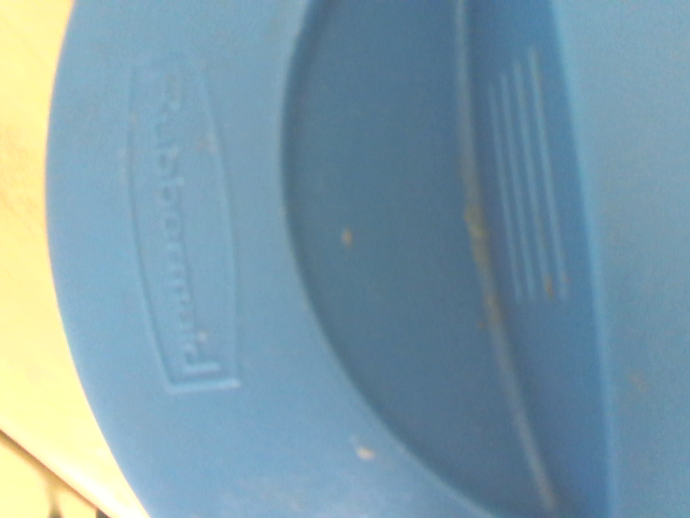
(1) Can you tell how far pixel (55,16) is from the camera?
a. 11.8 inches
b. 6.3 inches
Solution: a
